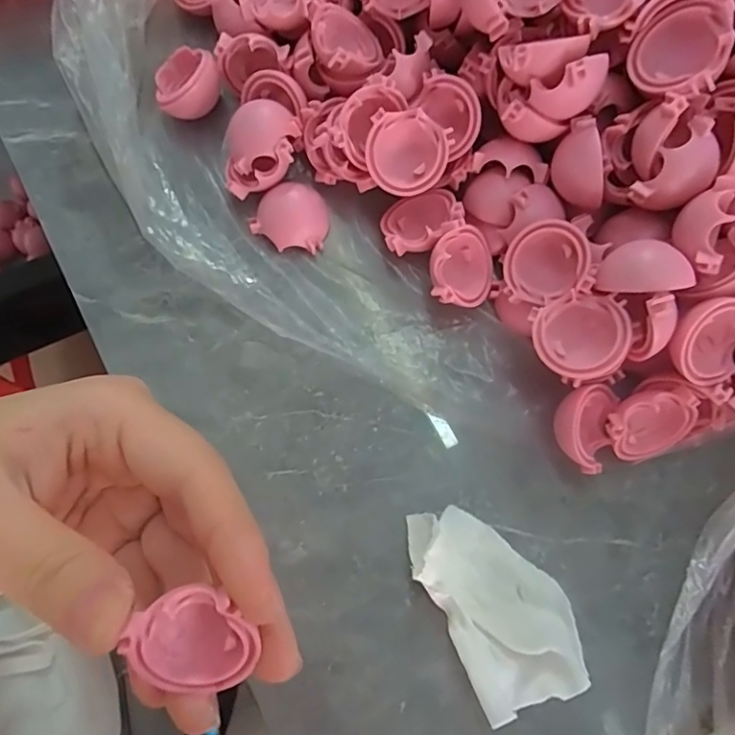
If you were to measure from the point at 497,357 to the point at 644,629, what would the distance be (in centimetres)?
11.0

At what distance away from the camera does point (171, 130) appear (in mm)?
230

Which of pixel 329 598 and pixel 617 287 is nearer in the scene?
pixel 617 287

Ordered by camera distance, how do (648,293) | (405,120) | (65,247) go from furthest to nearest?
1. (65,247)
2. (405,120)
3. (648,293)

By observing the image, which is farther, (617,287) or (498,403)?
(498,403)

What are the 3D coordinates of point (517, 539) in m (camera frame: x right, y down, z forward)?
(0.055, 0.064, 0.201)

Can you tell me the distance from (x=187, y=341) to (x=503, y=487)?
13.5 cm

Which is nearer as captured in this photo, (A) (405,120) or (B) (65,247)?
(A) (405,120)

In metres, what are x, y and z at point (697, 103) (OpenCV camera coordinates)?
(0.107, -0.086, 0.176)

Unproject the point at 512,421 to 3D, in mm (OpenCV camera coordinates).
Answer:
(56, 21, 208)

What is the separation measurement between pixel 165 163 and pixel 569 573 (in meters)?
0.228

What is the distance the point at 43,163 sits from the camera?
227 mm

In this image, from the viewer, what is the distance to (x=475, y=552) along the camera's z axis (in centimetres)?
19.6

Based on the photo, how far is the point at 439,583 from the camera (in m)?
0.189

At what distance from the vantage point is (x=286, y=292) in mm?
217

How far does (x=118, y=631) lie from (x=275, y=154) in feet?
0.544

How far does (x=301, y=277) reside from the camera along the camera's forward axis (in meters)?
0.218

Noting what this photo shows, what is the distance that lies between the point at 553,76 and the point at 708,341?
0.105 m

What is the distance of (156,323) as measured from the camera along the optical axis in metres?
0.215

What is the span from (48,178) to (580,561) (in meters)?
0.263

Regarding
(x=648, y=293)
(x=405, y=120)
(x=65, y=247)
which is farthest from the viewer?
(x=65, y=247)

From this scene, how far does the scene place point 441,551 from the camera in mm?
190

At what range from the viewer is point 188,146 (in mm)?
228
